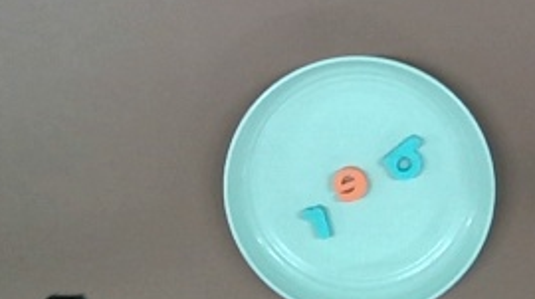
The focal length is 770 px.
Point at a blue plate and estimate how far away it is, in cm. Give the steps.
Pixel: (359, 169)
Edge pixels: (224, 189), (494, 189)
Span in the image = 494 − 224 = 270 px
Real span ≈ 19.7 cm
Depth = focal length × real span ÷ span in the image = 770 × 19.7 ÷ 270 = 56.2 cm
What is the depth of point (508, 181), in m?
0.578
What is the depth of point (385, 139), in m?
0.575
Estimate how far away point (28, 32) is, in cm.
58.5
